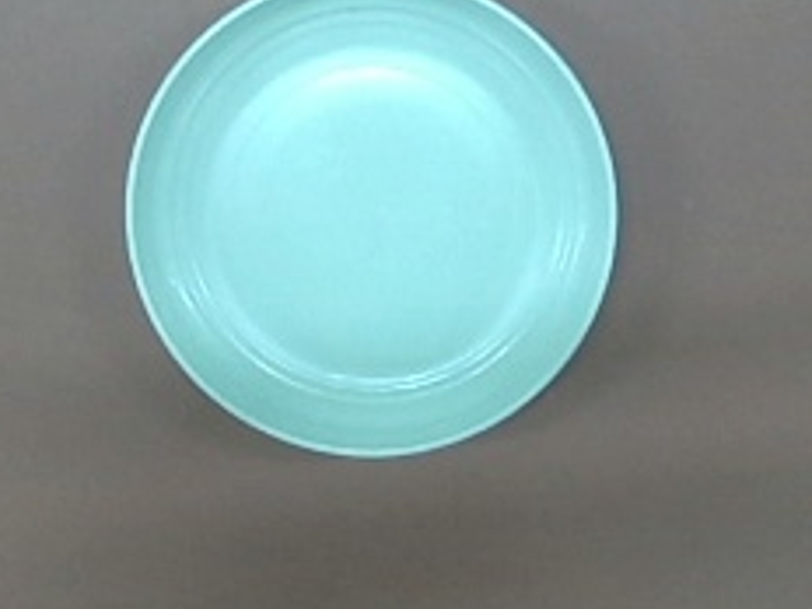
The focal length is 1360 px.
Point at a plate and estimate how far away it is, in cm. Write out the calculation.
Position in the image: (369, 187)
Opposite edges: (127, 213), (614, 213)
Apparent span = 614 - 127 = 487 px
True span: about 19.6 cm
Depth = focal length * true span / apparent span = 1360 * 19.6 / 487 = 54.7 cm
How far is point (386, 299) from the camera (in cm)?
57.1
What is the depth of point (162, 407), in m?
0.585
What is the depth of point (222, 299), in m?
0.567
